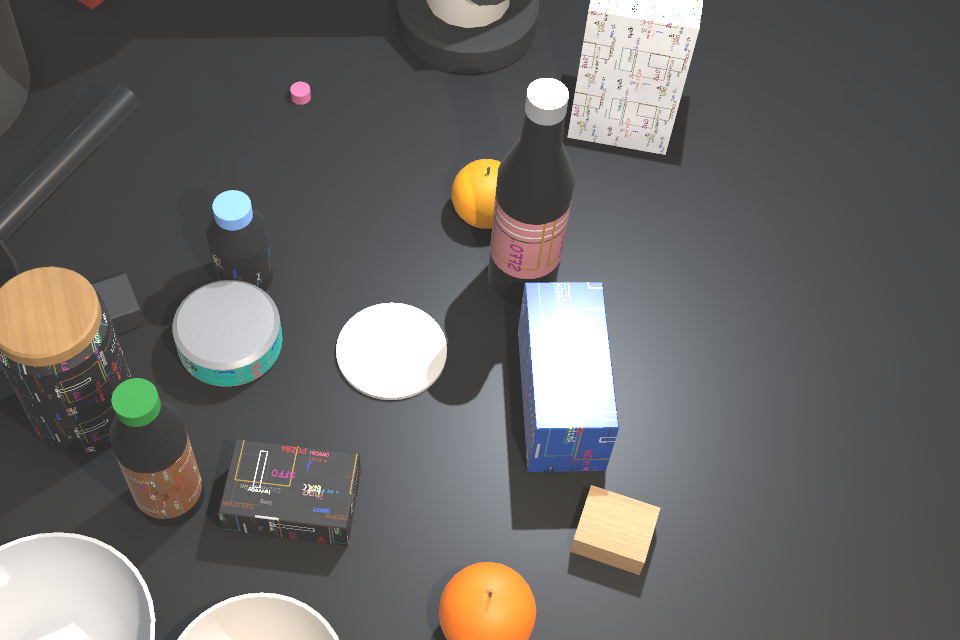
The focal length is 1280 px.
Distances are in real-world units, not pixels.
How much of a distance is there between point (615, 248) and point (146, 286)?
1.325 ft

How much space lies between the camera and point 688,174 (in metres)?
1.18

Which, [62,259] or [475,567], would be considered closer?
[475,567]

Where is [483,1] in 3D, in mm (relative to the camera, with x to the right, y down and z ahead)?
(3, -286, 1154)

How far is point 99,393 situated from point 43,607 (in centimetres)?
15.8

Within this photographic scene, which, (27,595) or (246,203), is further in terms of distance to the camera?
(246,203)

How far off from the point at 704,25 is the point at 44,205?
65.3 centimetres

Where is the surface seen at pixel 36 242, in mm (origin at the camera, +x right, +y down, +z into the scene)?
(-380, -66, 1100)

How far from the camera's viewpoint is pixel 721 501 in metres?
1.00

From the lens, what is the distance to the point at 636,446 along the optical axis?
3.362 feet

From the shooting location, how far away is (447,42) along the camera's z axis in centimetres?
120.0

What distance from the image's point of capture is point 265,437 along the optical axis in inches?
39.86

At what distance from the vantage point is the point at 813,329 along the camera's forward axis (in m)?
1.09

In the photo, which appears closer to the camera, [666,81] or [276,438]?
[276,438]

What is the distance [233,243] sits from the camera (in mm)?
1018

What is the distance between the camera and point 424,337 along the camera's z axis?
1.06 m

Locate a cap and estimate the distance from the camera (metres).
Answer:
(300, 93), 1.189 metres

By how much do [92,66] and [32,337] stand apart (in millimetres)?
417

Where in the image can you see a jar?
[61, 356]
